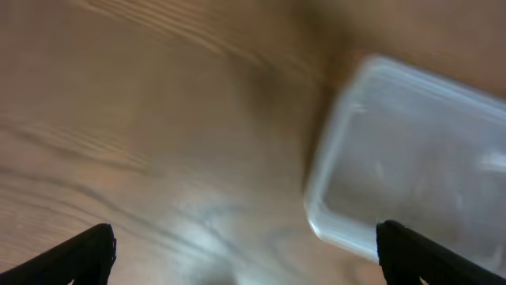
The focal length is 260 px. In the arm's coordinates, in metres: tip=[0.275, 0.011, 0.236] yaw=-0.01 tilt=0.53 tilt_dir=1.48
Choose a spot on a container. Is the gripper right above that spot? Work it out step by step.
Container: at (409, 165)
Where the gripper would land: (244, 182)
Error right in the image: about 0.225 m
Error up in the image: about 0.024 m
Image right, in the arm's axes = (cos(yaw), sin(yaw)) = (cos(-0.01), sin(-0.01)) = (1.000, -0.010)
Image up, in the arm's axes = (-sin(yaw), cos(yaw)) = (0.010, 1.000)
Move = error right * image right + error up * image up = 0.225 * (1.000, -0.010) + 0.024 * (0.010, 1.000) = (0.225, 0.022) m
Goal = tip + move = (0.275, 0.011) + (0.225, 0.022) = (0.500, 0.033) m
Distance to move = sqrt(0.225^2 + 0.022^2) = 0.226 m
Lined up (within 0.02 m)? 0.226 >= 0.02, so no
